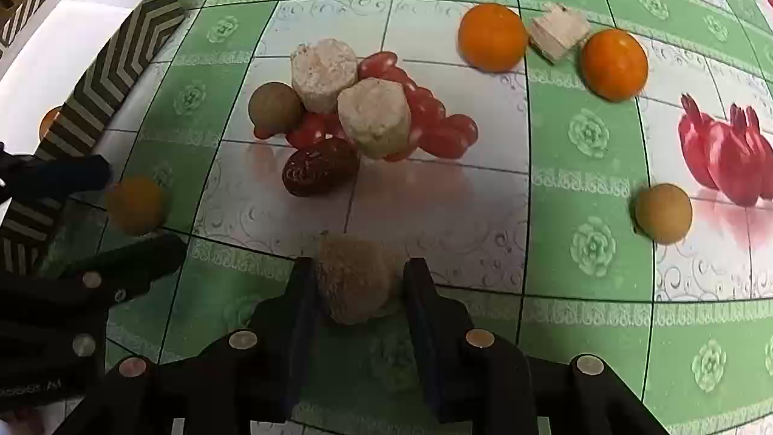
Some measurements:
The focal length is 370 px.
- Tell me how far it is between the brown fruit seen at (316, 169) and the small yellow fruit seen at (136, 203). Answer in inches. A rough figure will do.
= 3
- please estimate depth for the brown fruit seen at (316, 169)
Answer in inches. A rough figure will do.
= 5
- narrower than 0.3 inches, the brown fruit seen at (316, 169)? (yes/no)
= No.
